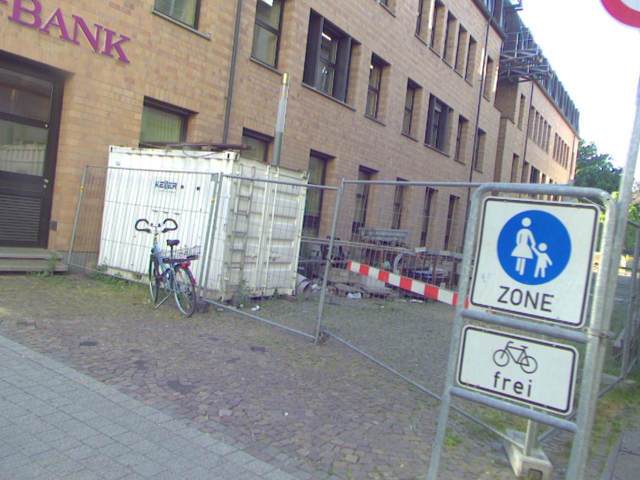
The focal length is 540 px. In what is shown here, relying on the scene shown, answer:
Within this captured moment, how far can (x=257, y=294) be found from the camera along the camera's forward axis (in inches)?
374

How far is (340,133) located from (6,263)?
10.7 metres

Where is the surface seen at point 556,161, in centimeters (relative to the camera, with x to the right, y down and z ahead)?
(2021, -642, 4634)

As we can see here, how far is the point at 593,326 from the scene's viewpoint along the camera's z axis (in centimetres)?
260

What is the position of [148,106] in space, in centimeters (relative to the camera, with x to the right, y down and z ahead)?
(-367, -273, 1156)

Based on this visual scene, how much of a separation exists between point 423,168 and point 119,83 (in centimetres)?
1499

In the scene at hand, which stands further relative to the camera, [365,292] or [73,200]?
[365,292]

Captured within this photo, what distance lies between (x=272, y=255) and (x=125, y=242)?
268cm

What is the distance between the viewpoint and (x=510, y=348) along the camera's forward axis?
8.03 metres

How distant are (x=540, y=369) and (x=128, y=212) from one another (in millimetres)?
7133

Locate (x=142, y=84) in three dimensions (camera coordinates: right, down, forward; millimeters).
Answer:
(-3606, -3024, 10988)

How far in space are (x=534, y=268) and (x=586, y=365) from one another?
229 inches

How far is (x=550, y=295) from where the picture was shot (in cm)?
271

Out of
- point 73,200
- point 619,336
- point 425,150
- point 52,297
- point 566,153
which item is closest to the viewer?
point 619,336

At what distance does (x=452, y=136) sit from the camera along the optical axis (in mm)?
25428

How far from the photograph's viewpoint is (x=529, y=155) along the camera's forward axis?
125 feet

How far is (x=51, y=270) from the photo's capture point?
943cm

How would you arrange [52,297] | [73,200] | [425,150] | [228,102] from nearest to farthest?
[52,297] < [73,200] < [228,102] < [425,150]

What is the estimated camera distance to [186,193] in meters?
8.96

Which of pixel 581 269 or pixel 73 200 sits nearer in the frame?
pixel 581 269

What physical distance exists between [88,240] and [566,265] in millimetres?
9502

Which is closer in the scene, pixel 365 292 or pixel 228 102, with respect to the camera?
pixel 365 292

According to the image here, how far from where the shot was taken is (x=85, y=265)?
33.8 feet
